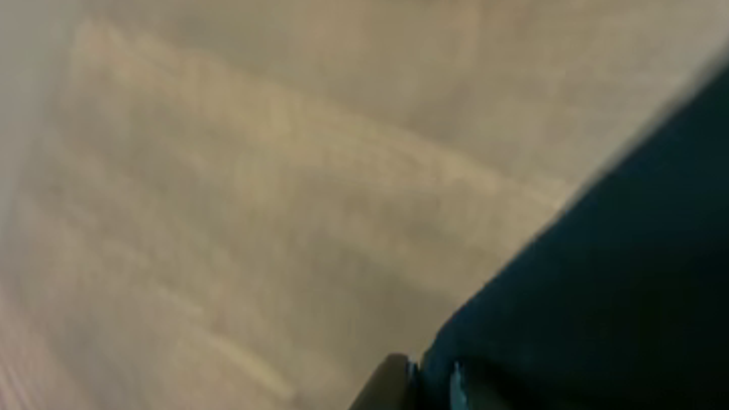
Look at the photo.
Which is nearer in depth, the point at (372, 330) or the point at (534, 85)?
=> The point at (534, 85).
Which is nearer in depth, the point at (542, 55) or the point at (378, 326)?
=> The point at (542, 55).
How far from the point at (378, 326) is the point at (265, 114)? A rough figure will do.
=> About 7in.
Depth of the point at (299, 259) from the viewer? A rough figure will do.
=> About 16in.
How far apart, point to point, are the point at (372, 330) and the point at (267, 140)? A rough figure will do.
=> About 6in.
